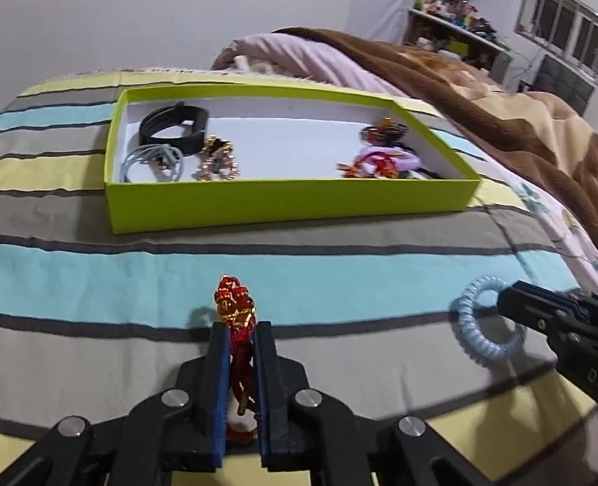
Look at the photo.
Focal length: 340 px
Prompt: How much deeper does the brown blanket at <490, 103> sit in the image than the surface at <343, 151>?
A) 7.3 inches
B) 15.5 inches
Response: B

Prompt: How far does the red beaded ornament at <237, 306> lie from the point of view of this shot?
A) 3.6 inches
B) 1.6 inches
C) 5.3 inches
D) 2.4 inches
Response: C

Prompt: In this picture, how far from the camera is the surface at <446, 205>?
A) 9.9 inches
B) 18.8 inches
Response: A

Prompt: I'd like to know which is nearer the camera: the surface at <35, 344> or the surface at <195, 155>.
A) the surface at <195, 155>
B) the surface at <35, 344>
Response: B

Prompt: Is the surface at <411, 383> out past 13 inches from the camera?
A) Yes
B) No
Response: B

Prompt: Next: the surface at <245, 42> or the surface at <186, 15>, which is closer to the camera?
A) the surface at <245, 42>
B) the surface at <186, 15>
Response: A

